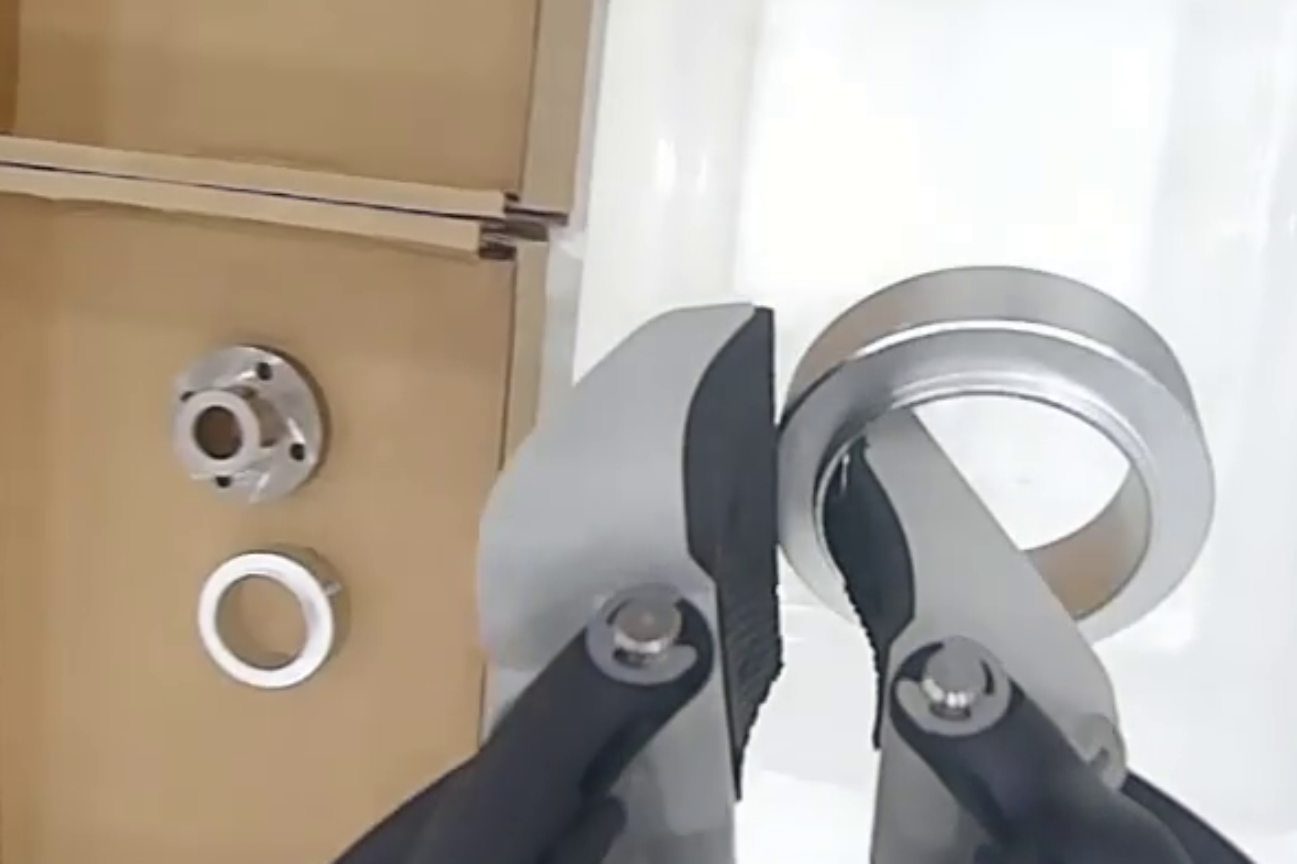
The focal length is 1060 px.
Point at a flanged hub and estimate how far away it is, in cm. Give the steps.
Position in the image: (242, 416)
Opposite edges: (248, 346), (248, 504)
Apparent span = 504 − 346 = 158 px
Real span ≈ 5.6 cm
Depth = focal length × real span / apparent span = 1060 × 5.6 / 158 = 37.6 cm
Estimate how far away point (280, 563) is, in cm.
36.4
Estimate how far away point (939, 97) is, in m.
0.345
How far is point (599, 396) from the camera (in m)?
0.105
